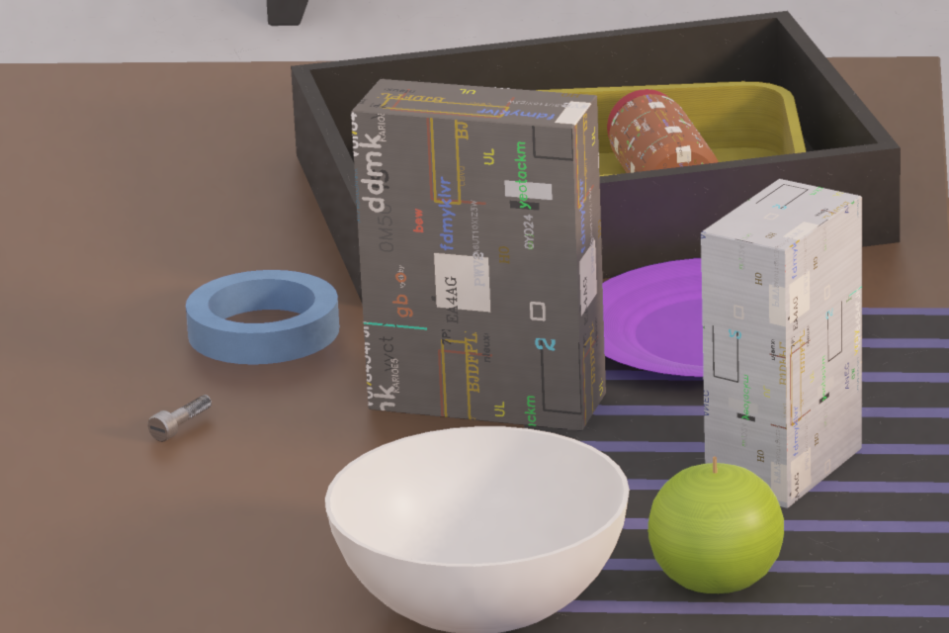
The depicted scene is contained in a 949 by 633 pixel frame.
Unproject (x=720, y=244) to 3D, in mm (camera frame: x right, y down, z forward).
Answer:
(154, -45, 2468)

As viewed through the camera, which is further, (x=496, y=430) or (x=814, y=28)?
(x=814, y=28)

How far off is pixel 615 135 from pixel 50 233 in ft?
1.420

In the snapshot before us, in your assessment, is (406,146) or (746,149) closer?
(406,146)

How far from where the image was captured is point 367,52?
17.186 feet

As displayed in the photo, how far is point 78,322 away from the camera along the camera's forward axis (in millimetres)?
2822

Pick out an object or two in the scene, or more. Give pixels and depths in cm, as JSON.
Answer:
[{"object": "box", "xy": [784, 335], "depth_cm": 246.6}]

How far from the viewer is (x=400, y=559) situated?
91.27 inches

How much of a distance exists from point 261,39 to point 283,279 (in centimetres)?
251.3

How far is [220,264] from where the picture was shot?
2.906 meters

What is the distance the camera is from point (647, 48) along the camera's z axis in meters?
3.104

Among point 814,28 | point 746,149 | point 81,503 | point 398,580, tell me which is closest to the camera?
point 398,580

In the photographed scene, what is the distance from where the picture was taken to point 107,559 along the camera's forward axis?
2.493 metres

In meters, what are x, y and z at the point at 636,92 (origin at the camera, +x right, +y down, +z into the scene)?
(0.123, -0.171, 3.009)

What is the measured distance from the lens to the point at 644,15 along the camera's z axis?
5.325 metres

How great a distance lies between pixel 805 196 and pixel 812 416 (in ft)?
0.462

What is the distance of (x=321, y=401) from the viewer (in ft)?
8.823

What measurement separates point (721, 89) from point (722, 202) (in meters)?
0.207
